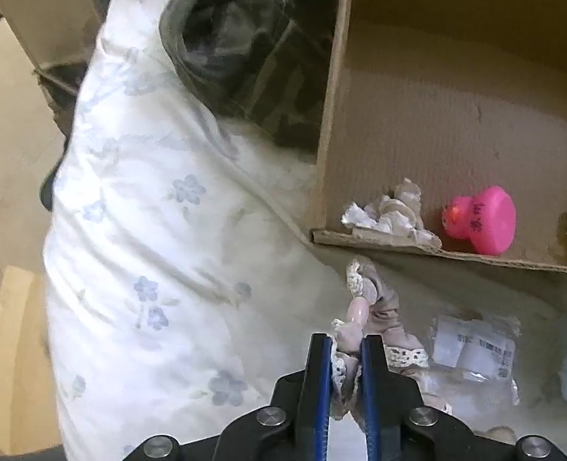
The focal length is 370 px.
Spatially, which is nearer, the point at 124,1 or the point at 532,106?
the point at 532,106

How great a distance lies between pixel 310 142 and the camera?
0.24 meters

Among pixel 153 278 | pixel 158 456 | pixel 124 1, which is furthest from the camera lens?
pixel 124 1

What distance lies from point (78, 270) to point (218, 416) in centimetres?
13.1

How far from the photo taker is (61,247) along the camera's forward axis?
23.1 centimetres

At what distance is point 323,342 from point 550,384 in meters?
0.19

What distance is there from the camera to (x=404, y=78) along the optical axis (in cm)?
24.1

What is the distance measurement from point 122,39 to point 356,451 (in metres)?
0.40

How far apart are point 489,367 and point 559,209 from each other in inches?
5.58

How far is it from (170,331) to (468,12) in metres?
0.29

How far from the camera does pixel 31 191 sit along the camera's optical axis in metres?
0.79

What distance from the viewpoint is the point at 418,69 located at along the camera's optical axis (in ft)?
0.79

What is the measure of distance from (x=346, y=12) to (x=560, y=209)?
214 millimetres

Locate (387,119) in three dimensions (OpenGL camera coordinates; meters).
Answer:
(0.069, 0.077, -0.238)

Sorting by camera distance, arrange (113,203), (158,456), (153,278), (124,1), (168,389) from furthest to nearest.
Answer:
(124,1)
(113,203)
(153,278)
(168,389)
(158,456)

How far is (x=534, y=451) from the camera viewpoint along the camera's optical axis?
5.2 centimetres

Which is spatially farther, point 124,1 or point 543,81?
point 124,1

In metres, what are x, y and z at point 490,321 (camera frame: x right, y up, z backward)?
(0.128, -0.057, -0.199)

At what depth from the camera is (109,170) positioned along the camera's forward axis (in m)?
0.25

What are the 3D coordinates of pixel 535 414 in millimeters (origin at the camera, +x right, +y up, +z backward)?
(159, -121, -176)

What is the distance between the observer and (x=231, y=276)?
0.705ft

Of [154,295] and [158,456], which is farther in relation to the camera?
[154,295]

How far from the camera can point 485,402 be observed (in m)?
0.18
